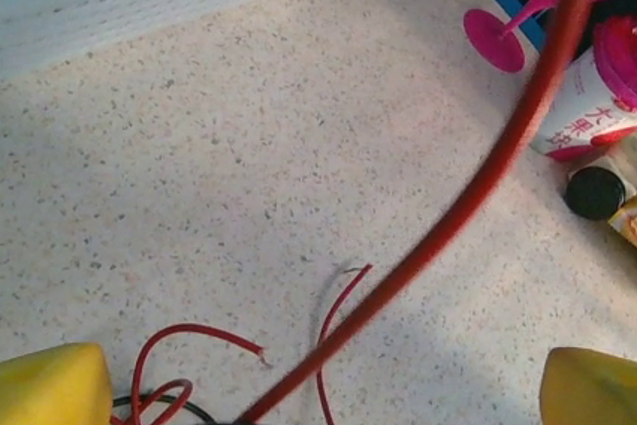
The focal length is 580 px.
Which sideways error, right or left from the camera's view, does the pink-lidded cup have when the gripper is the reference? right
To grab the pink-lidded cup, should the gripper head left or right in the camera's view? right
